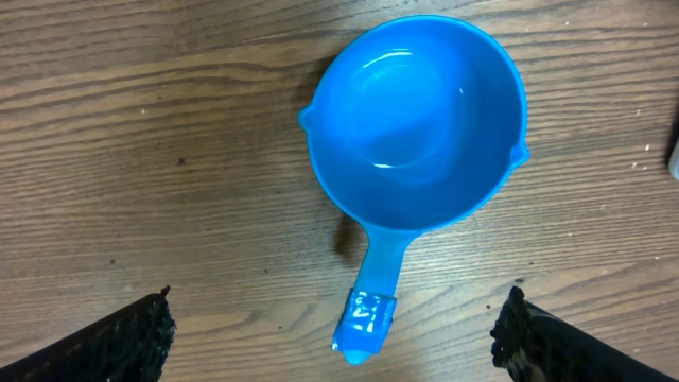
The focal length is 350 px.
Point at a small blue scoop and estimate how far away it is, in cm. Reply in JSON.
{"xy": [414, 117], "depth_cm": 17.8}
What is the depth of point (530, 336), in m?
0.08
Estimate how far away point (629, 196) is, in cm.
20.1
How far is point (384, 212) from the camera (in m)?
0.16
